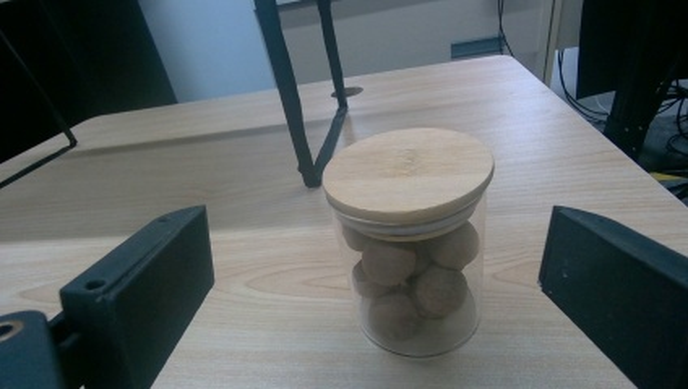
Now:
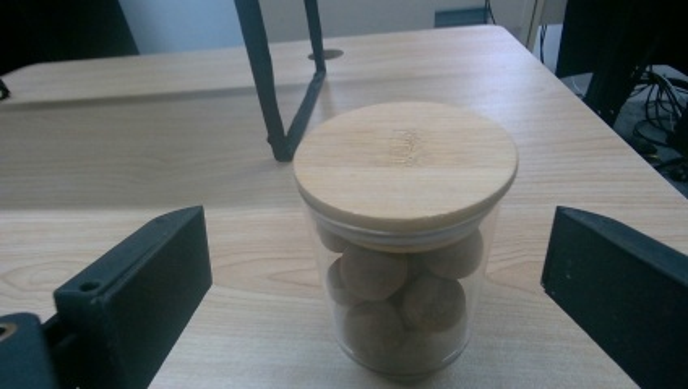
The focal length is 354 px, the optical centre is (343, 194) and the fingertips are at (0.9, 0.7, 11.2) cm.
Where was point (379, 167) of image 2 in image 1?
[386, 177]
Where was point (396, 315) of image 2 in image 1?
[411, 303]
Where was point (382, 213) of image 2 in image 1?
[387, 208]
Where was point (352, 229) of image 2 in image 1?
[366, 222]
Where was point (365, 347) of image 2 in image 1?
[387, 332]
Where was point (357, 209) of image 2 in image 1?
[370, 207]
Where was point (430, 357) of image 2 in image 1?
[443, 340]
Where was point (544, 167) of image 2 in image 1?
[548, 180]
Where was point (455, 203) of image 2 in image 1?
[443, 199]
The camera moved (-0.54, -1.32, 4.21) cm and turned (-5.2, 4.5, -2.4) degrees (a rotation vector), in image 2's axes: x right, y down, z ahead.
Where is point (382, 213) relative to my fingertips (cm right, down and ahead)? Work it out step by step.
Match in image 1: (387, 208)
Lens distortion: small
Without the rotation = (387, 208) rotated by (5.2, -4.5, 2.4) degrees = (359, 177)
Shift in y = 177 - 213 = -36 px
Pixels from centre = 177 - 194 = -17 px
Depth = (focal length × move down - pixels from centre × move ahead) / shift = (354 × (-1.32) - (-17) × 4.21) / (-36) = (-467.28 - (-71.57)) / (-36) = -395.71 / (-36) = 11.0 cm
Right of the camera = (x - centre x) × depth / focal length = (382 - 343) × 11.0 / 354 = 1.2 cm
Down from the camera = (y - centre y) × depth / focal length = (213 - 194) × 11.0 / 354 = 0.6 cm
From the fingertips = (right, down, depth) - fingertips = (1.2, 0.6, 11.0) - (0.9, 0.7, 11.2) = (0.3, -0.1, -0.2) cm
If I closed now, would that point be between the fingertips? yes
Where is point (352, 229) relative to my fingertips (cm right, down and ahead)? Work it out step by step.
Match in image 1: (366, 222)
Lens distortion: small
Without the rotation = (366, 222) rotated by (5.2, -4.5, 2.4) degrees = (338, 190)
Shift in y = 190 - 229 = -39 px
Pixels from centre = 190 - 194 = -4 px
Depth = (focal length × move down - pixels from centre × move ahead) / shift = (354 × (-1.32) - (-4) × 4.21) / (-39) = (-467.28 - (-16.84)) / (-39) = -450.44 / (-39) = 11.5 cm
Right of the camera = (x - centre x) × depth / focal length = (352 - 343) × 11.5 / 354 = 0.3 cm
Down from the camera = (y - centre y) × depth / focal length = (229 - 194) × 11.5 / 354 = 1.1 cm
From the fingertips = (right, down, depth) - fingertips = (0.3, 1.1, 11.5) - (0.9, 0.7, 11.2) = (-0.6, 0.4, 0.3) cm
If I closed now, would that point be between the fingertips? yes
